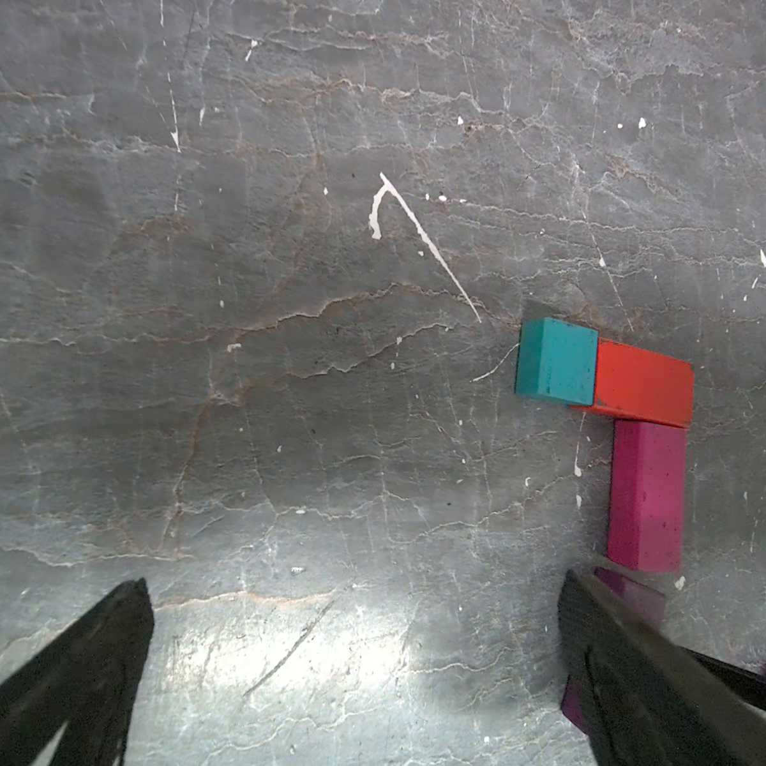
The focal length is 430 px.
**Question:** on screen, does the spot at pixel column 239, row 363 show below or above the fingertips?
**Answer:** above

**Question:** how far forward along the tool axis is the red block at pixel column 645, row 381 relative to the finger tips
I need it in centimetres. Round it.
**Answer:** 11

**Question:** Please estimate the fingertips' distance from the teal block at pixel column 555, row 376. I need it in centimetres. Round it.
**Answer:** 12

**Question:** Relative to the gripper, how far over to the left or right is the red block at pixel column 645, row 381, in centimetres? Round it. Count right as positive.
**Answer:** 13

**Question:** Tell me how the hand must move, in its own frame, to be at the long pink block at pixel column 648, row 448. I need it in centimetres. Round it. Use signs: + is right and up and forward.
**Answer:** (13, -3, 9)

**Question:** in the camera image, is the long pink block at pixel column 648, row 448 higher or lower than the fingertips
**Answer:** higher

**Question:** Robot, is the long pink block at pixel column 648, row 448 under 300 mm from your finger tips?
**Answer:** yep

